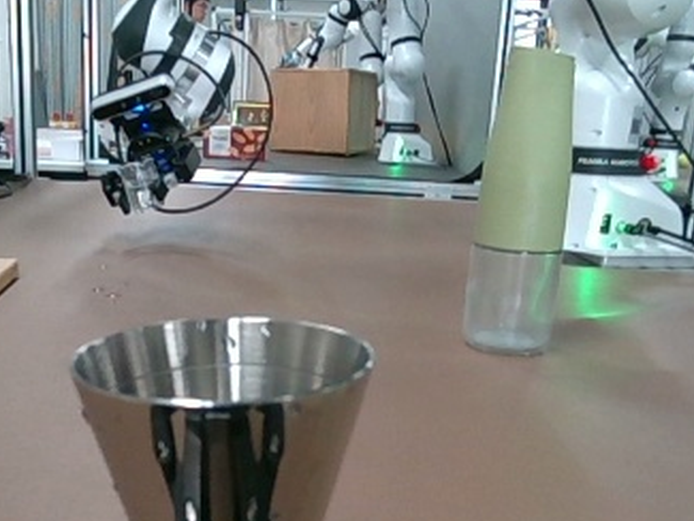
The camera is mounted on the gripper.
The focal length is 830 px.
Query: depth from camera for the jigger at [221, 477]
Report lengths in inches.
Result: 4.2 inches
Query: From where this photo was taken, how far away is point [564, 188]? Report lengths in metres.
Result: 0.667 metres
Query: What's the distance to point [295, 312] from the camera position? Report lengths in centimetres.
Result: 76.2 centimetres
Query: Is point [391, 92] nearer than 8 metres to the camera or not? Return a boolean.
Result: true
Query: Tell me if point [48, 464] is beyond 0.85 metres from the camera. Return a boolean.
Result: false
